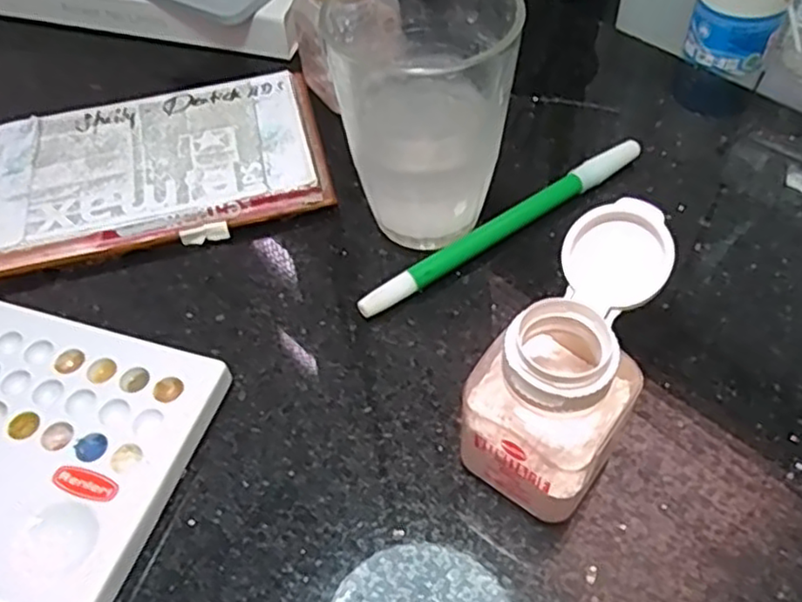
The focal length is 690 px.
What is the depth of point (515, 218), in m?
0.282
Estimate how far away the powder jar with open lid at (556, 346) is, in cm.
20.7
